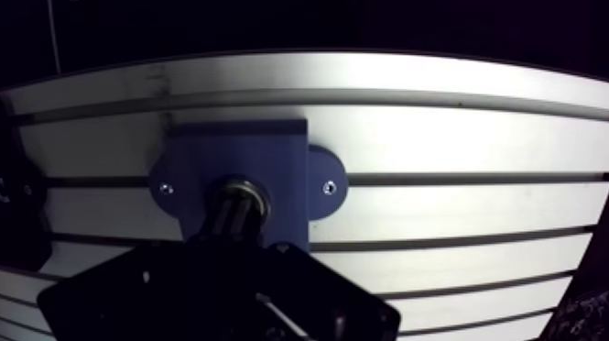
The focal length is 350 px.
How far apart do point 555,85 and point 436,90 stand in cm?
8.7

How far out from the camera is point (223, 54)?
177 mm

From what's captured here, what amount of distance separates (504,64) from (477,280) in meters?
0.165

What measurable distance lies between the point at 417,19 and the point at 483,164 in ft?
0.321

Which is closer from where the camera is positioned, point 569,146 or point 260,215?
point 260,215

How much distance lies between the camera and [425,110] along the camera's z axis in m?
0.187

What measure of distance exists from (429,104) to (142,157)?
173mm

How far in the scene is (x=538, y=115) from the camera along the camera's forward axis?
0.186 m

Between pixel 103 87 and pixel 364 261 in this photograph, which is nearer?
pixel 103 87

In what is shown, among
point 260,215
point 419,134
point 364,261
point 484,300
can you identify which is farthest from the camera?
point 484,300

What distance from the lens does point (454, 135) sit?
193mm

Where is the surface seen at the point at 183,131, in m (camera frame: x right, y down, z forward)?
(-0.064, -0.021, 0.177)

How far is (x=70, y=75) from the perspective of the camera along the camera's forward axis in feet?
0.584

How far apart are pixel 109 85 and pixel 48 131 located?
6.5 centimetres

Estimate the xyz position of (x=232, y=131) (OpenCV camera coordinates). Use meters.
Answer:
(-0.037, -0.020, 0.175)

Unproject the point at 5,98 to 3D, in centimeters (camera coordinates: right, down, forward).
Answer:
(-21.6, -5.4, 18.1)

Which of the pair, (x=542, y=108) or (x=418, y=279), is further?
(x=418, y=279)

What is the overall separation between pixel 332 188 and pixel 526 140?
0.427 feet

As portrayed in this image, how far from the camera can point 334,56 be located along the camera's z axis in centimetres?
17.6

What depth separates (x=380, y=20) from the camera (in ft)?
0.560

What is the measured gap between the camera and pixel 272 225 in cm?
18.8

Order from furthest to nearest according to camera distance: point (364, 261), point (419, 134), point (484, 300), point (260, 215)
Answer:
1. point (484, 300)
2. point (364, 261)
3. point (419, 134)
4. point (260, 215)

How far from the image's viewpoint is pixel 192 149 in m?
0.172
